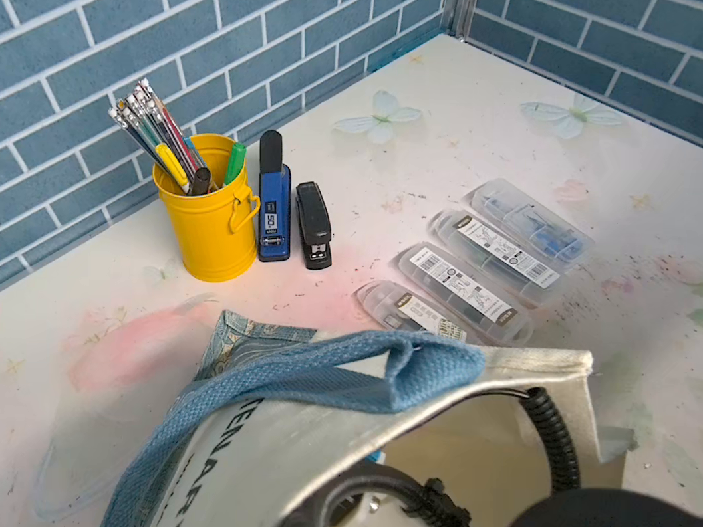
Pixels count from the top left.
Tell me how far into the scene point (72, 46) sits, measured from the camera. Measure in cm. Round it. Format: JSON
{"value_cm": 45}
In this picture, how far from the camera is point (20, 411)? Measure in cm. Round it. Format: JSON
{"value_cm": 38}
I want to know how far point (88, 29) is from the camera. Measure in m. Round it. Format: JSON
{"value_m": 0.45}
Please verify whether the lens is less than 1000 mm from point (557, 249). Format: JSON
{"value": true}
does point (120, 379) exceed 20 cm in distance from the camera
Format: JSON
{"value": true}
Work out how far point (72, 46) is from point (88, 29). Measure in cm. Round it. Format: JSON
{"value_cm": 2}
